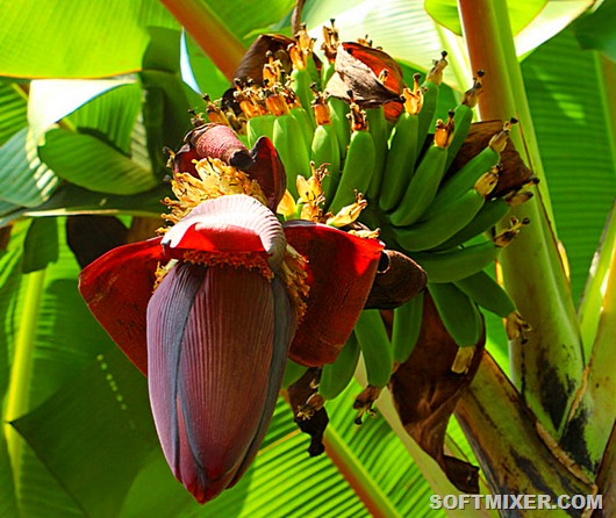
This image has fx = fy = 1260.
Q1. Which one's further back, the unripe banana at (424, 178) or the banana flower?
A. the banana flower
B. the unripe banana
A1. B

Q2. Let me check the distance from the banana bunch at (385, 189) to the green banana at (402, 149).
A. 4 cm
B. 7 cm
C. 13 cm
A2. A

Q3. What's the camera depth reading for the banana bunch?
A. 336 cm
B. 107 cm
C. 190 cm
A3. B

